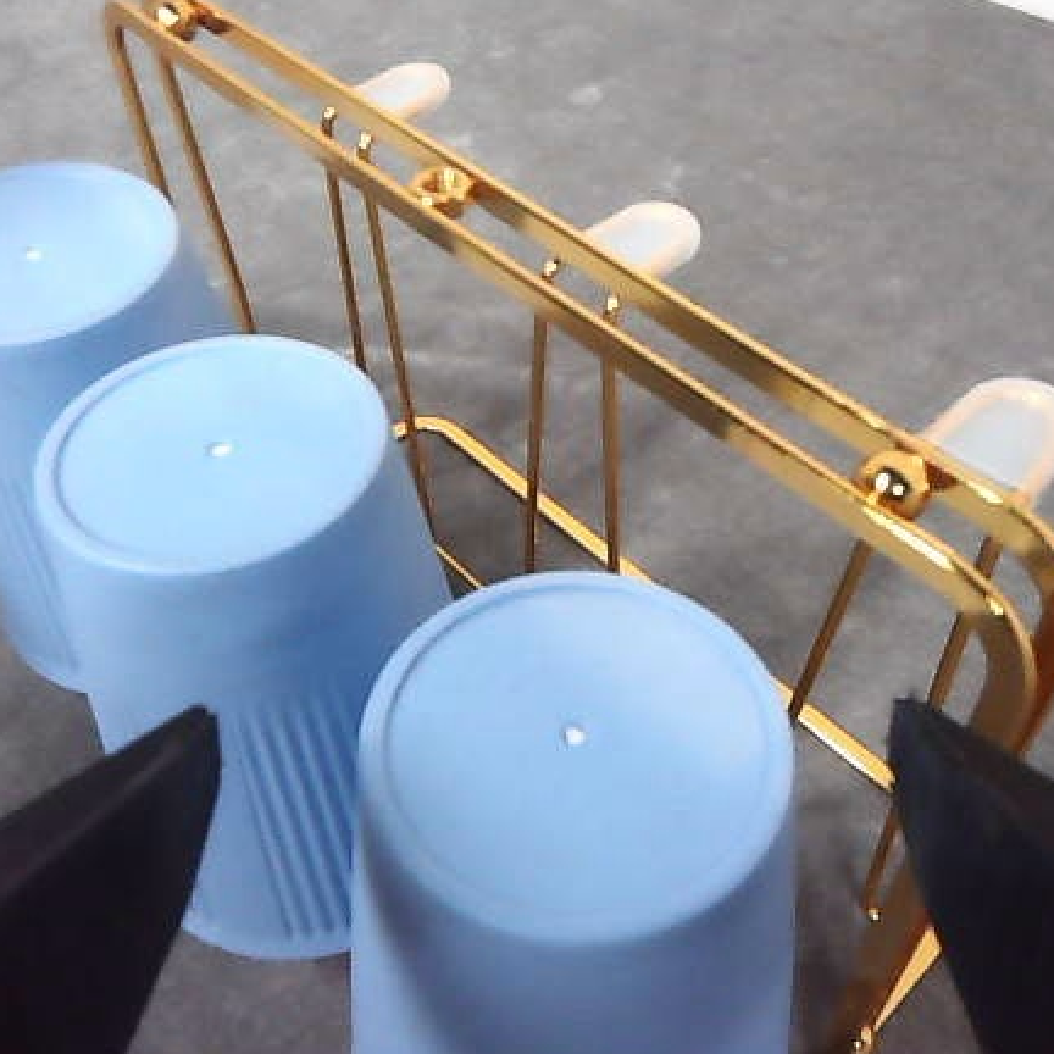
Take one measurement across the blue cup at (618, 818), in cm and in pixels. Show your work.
True size ≈ 5.3 cm
Edge pixels: (359, 818), (791, 818)
Size in the image = 791 - 359 = 432 px
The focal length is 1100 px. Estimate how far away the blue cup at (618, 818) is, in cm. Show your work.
Distance = focal length × true size / size in the image = 1100 × 5.3 / 432 = 13.5 cm
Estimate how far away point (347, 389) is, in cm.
18.9
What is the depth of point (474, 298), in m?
0.437
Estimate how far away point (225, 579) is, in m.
0.165
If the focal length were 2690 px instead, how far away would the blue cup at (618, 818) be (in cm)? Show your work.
Distance = focal length × true size / size in the image = 2690 × 5.3 / 432 = 33.0 cm
